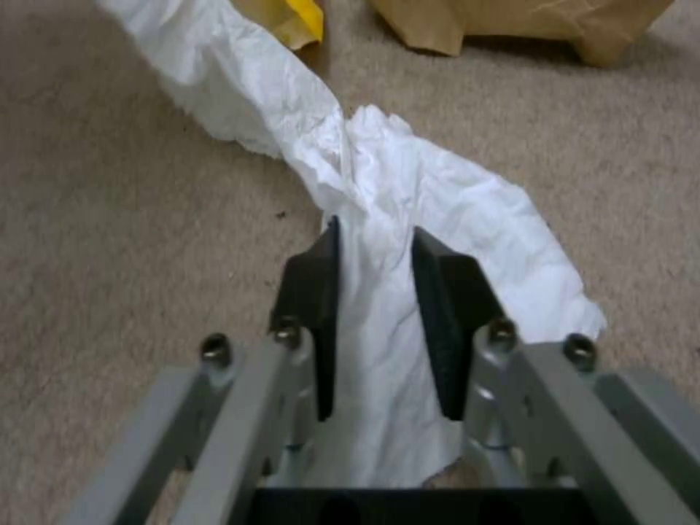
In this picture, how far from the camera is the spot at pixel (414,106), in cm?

19.4 centimeters.

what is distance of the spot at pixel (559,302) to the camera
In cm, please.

12.2 centimeters.

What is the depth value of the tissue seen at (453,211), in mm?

138 millimeters.

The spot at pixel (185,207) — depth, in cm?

15.4 centimeters.

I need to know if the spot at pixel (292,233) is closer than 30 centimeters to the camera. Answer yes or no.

Yes.

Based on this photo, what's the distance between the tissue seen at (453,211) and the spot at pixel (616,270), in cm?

7.9 centimeters.

